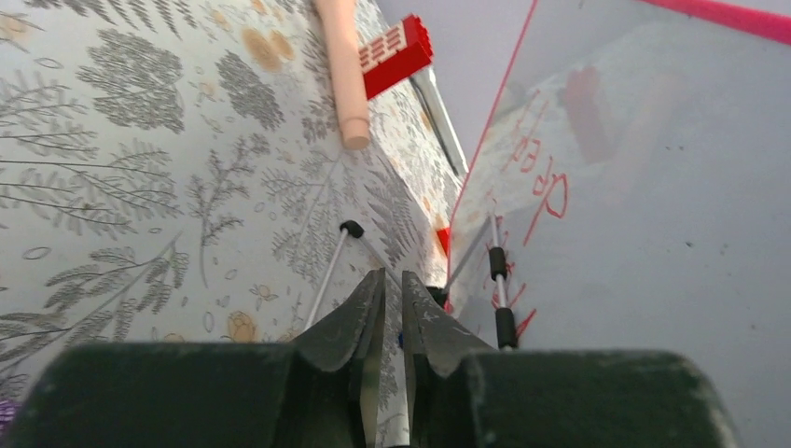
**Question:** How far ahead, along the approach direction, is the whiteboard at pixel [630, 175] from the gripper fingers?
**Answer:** Roughly 42 millimetres ahead of the tips.

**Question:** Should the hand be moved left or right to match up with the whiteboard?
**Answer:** Pretty sure it's right.

